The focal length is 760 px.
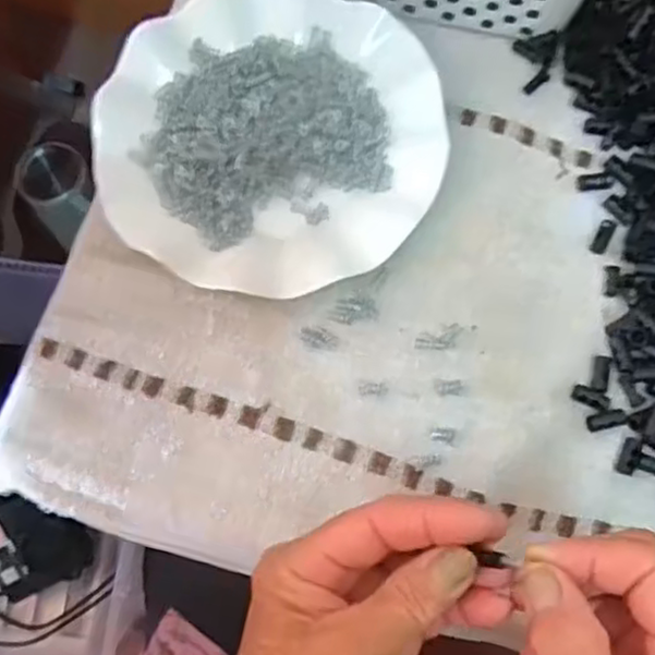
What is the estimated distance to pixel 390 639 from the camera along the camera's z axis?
10.67 inches

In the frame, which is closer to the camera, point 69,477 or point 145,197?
point 69,477

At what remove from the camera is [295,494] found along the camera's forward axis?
0.373 meters

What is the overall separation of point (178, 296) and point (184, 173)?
0.065m

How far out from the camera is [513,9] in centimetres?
43.5

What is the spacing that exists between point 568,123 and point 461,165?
0.066 meters

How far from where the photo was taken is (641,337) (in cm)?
38.6

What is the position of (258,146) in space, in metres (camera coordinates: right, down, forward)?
(-0.036, -0.095, 0.407)

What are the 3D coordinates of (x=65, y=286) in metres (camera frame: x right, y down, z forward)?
(-0.140, -0.022, 0.407)

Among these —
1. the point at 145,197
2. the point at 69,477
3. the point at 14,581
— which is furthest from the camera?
the point at 14,581

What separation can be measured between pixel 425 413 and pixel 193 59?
0.771 feet

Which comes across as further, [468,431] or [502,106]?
[502,106]

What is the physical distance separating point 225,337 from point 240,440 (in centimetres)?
5.6

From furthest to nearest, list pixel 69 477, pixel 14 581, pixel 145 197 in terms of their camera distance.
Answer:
pixel 14 581
pixel 145 197
pixel 69 477

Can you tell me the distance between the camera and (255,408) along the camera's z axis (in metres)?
0.387

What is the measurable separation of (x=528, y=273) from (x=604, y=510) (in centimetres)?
13.0

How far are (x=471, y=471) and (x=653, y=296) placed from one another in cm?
13.3

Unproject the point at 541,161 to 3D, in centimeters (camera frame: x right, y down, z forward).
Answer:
(11.9, -9.2, 43.6)

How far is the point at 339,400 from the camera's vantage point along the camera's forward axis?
391 mm

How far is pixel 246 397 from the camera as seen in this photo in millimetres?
390

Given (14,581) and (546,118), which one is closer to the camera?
(546,118)

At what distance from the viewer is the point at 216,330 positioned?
0.402m

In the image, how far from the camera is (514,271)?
0.415 m
